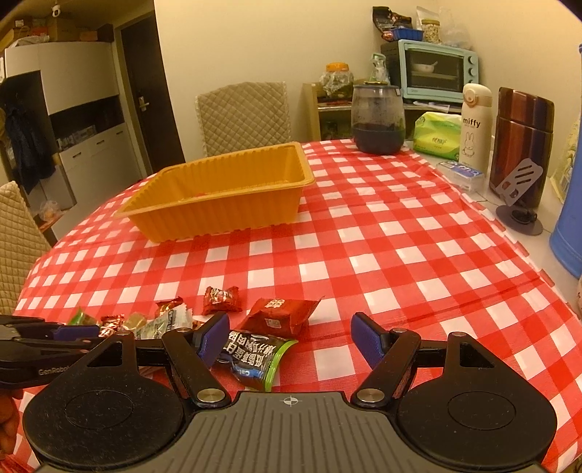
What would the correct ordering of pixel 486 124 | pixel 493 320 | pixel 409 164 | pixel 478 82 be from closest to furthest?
pixel 493 320 → pixel 486 124 → pixel 409 164 → pixel 478 82

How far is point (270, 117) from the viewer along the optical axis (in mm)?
1168

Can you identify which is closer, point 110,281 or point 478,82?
point 110,281

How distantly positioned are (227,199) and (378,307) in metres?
0.211

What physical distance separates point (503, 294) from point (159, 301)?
355mm

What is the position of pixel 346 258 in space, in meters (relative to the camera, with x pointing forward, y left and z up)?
(0.296, -0.062, -0.007)

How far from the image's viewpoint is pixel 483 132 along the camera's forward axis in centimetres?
38.8

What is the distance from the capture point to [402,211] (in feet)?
1.172

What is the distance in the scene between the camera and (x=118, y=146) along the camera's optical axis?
2.427 m

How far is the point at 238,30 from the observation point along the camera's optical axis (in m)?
1.071

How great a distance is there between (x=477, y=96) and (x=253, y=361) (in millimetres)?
548

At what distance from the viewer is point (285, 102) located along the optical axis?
1133 millimetres

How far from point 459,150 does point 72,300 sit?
738 millimetres

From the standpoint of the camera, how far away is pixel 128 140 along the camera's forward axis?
2609mm

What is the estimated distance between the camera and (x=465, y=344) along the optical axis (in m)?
0.076

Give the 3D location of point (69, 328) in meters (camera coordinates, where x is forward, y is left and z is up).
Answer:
(0.188, 0.211, -0.074)

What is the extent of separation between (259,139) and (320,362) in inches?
47.48

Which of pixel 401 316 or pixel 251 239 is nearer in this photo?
pixel 401 316

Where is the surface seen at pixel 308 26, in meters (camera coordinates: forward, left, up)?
(1.070, -0.093, 1.192)

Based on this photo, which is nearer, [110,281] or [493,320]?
[493,320]

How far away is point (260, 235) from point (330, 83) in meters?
1.098

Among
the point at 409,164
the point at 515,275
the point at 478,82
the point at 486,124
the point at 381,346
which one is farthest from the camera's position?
the point at 478,82

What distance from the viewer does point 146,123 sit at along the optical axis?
272.2cm
